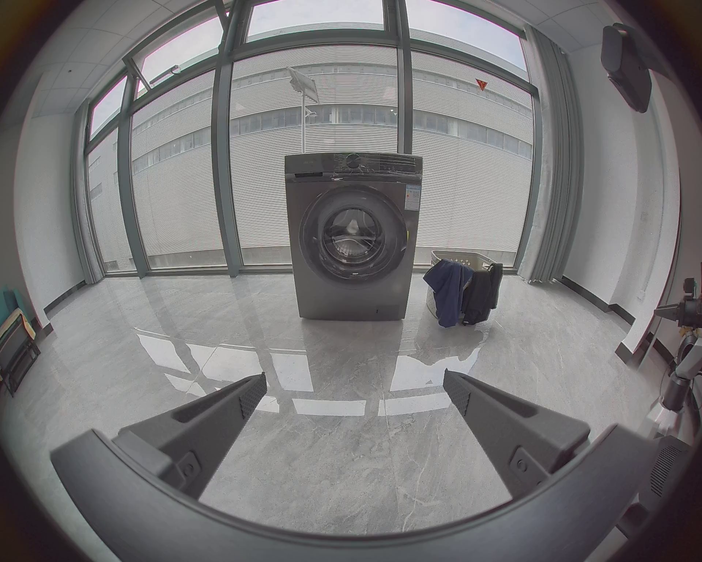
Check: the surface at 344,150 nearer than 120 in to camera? Yes
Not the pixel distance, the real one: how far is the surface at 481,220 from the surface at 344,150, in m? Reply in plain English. From the surface at 481,220 to the surface at 344,150 it is 1.387 m.
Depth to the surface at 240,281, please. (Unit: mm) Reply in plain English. From where the picture was taken, the surface at 240,281 is about 1501 mm away.
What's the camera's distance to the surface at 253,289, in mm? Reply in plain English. In this image, the depth of the surface at 253,289 is roughly 1379 mm.
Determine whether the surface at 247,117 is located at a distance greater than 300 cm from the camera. No
